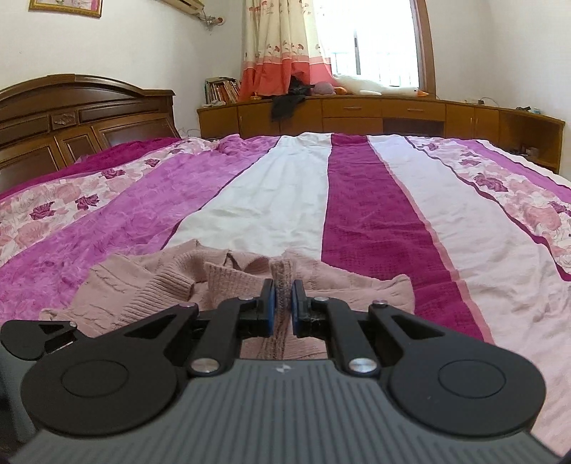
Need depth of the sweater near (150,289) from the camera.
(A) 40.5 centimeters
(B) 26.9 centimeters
(B)
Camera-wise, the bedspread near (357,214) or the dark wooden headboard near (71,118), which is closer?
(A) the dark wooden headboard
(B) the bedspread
(B)
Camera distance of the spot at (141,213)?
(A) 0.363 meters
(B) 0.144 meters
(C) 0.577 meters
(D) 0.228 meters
(C)
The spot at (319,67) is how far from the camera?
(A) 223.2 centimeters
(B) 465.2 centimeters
(A)
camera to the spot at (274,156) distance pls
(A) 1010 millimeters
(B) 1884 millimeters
(A)
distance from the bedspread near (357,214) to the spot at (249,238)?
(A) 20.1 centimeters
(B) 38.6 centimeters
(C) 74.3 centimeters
(A)
